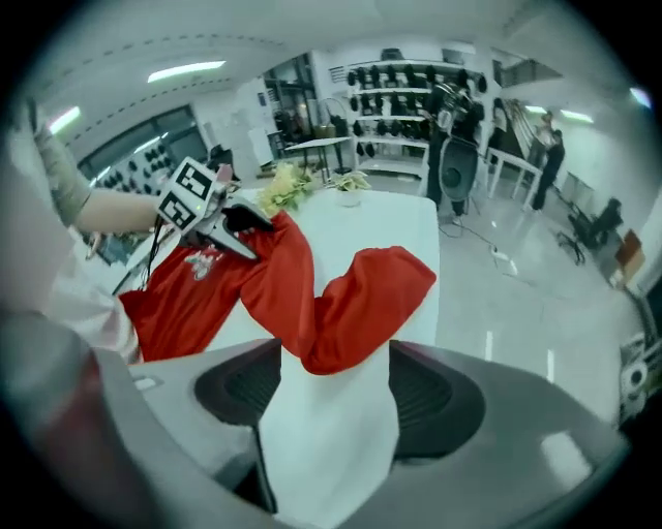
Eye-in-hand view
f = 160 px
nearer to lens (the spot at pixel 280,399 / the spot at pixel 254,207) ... The spot at pixel 280,399
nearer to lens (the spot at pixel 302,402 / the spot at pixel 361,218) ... The spot at pixel 302,402
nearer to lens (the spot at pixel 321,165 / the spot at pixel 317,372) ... The spot at pixel 317,372
